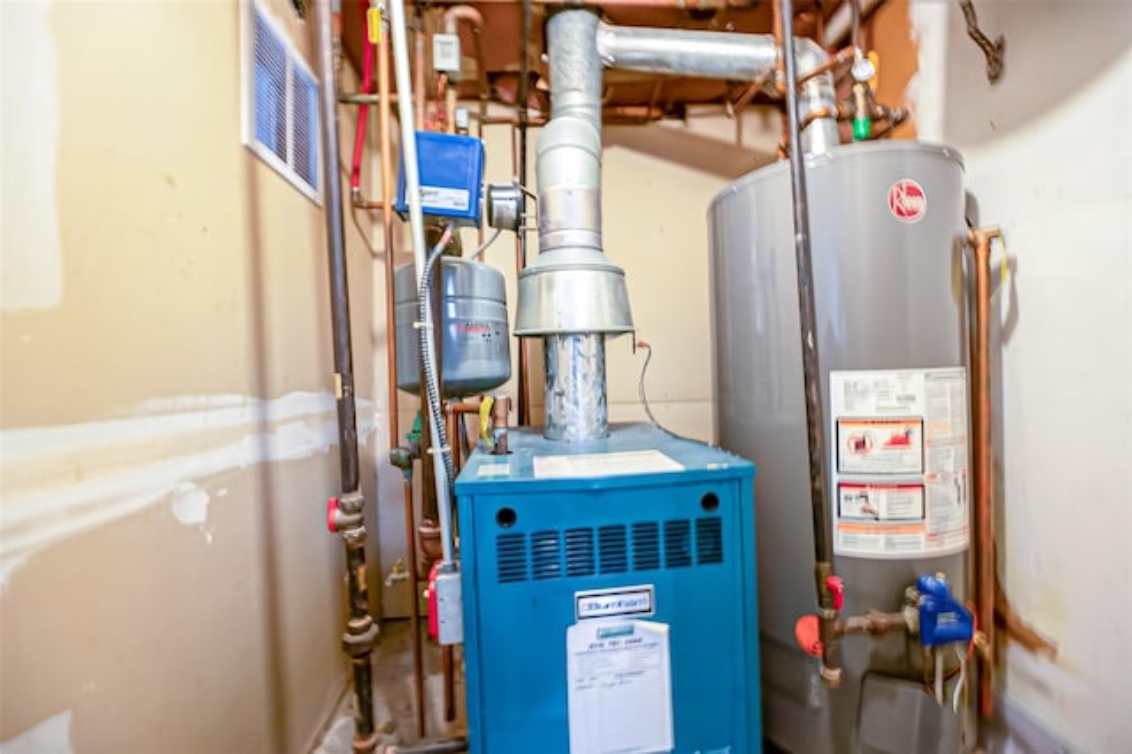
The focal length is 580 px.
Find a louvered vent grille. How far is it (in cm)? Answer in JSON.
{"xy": [609, 549], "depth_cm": 108.6}
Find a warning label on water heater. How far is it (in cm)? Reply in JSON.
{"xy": [899, 462], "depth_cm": 131.4}
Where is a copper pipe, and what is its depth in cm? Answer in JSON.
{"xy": [391, 377], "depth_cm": 163.0}
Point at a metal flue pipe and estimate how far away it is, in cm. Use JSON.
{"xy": [572, 239], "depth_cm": 147.0}
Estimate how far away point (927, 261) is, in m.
1.344
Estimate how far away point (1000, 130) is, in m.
1.512
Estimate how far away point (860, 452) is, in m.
1.324
